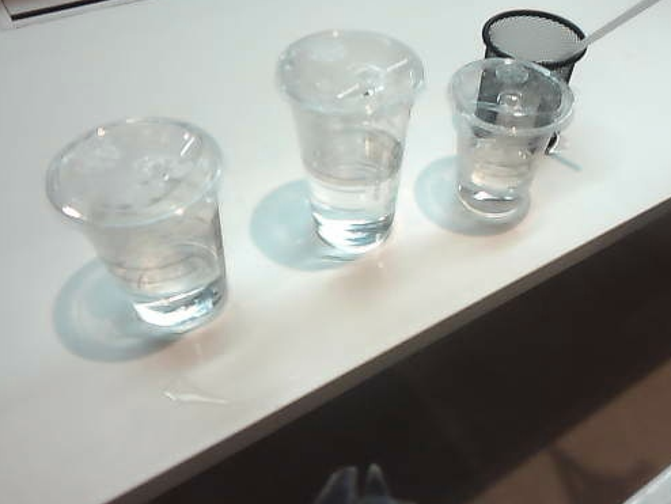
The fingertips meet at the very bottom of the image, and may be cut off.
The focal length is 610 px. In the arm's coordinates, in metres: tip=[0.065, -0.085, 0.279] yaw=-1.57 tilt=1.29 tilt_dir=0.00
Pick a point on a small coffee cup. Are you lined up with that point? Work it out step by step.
Small coffee cup: pixel (510, 136)
Going straight down, the gripper lands: below the image
Error right in the image ~ 0.072 m
Error up in the image ~ 0.325 m
Image right, in the arm's axes = (cos(yaw), sin(yaw)) = (cos(-1.57), sin(-1.57)) = (0.001, -1.000)
Image up, in the arm's axes = (-sin(yaw), cos(yaw)) = (1.000, 0.001)
Move = error right * image right + error up * image up = 0.072 * (0.001, -1.000) + 0.325 * (1.000, 0.001) = (0.325, -0.072) m
New position = tip + move = (0.065, -0.085) + (0.325, -0.072) = (0.390, -0.157) m
Length of the move = sqrt(0.325**2 + (-0.072)**2) = 0.333 m
Lined up (within 0.02 m)? 0.333 >= 0.02, so no
